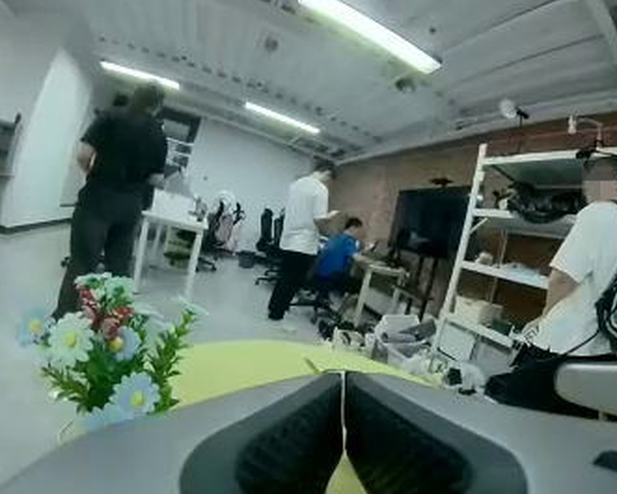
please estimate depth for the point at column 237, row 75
421.2 cm
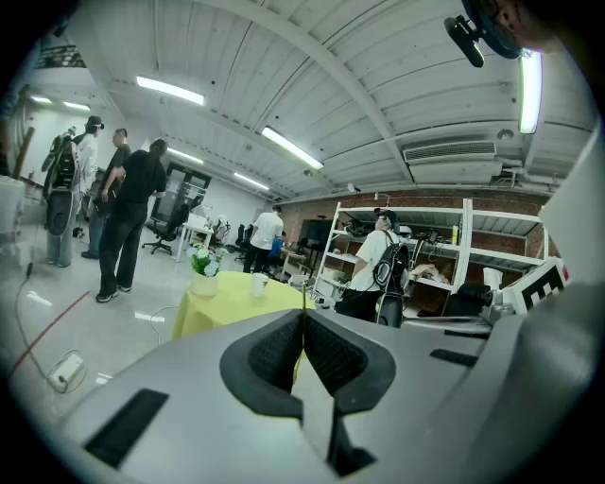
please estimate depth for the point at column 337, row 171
349.2 cm
